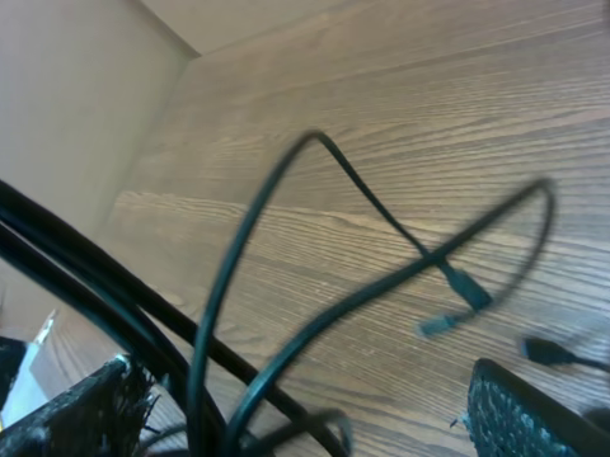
How far from the camera would you say the point at (239, 24) is?
=> Roughly 0.841 metres
How far from the camera would you say the point at (342, 128) is?
=> Roughly 0.538 metres
How far from the camera would you say the point at (489, 371) is?
=> Roughly 0.083 metres
How far from the camera would you say the point at (179, 50) is?
=> Roughly 1.020 metres
How far from the camera would you say the point at (596, 378) is?
=> Roughly 0.265 metres
How far from the camera would you say the point at (458, 194) is?
=> Roughly 0.388 metres
So how far away from us is the point at (454, 94) in this picture?
=> Roughly 0.441 metres
